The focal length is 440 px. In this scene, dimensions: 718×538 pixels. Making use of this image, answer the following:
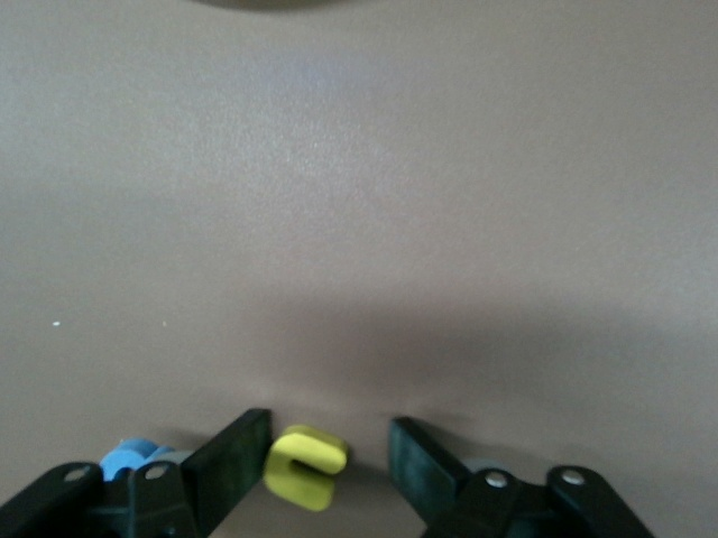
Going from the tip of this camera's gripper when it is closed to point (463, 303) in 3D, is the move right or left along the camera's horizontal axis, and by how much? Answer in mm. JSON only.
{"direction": "right", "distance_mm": 44}

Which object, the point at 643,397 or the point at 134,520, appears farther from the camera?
the point at 643,397

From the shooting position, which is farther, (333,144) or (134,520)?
(333,144)

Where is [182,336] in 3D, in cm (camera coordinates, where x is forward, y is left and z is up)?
(15.0, 6.2, -2.3)

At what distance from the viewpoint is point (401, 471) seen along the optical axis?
5.41 inches

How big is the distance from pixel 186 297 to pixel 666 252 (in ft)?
0.521

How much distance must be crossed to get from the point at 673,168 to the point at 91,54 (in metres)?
0.196

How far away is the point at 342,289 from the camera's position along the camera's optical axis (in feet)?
0.476

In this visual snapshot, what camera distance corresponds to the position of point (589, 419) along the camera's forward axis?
0.141 metres

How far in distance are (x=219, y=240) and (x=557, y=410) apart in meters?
0.126

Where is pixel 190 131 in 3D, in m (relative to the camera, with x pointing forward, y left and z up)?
(0.146, 0.058, 0.047)

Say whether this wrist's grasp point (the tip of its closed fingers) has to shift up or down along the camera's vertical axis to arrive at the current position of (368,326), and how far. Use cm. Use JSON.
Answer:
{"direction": "up", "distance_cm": 4.1}

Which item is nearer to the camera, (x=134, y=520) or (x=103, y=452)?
(x=134, y=520)

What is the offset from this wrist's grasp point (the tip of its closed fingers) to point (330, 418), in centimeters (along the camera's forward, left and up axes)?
(-1.6, 0.0, 0.9)

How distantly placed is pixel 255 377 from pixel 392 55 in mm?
117

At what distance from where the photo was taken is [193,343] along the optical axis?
0.150 meters

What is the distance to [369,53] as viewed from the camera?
141 millimetres

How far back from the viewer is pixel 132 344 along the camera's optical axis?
15.1 centimetres

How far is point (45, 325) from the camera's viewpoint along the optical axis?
0.153 metres

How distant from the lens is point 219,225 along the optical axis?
0.483ft

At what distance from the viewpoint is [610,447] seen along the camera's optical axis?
14.1 cm

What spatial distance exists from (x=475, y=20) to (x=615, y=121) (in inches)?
2.17

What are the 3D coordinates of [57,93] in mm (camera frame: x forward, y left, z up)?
(149, 105, 61)

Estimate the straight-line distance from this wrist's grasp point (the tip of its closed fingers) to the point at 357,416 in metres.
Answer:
0.022

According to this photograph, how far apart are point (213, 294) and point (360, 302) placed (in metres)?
0.050
